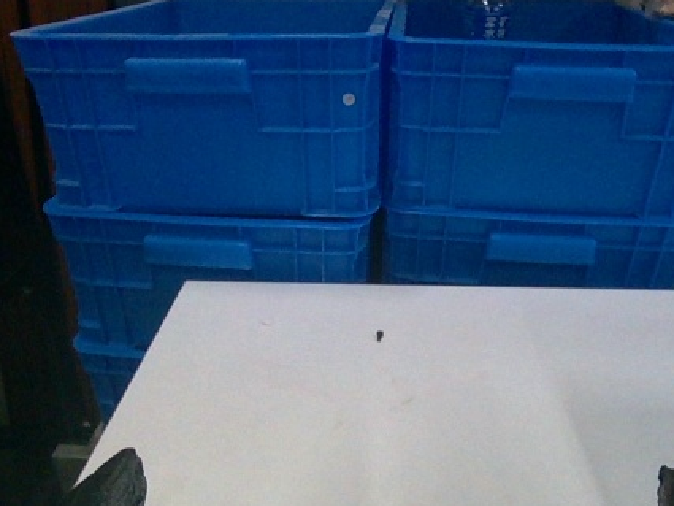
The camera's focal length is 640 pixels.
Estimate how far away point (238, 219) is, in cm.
58.9
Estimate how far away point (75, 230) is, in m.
0.613
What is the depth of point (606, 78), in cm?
53.0
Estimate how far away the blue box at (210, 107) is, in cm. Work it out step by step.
Actual size ~ 29.9 cm
Endpoints: (40, 107), (378, 107)
Size in the image = 378 - 40 = 338 px
Distance = focal length * actual size / size in the image = 640 * 29.9 / 338 = 56.6 cm
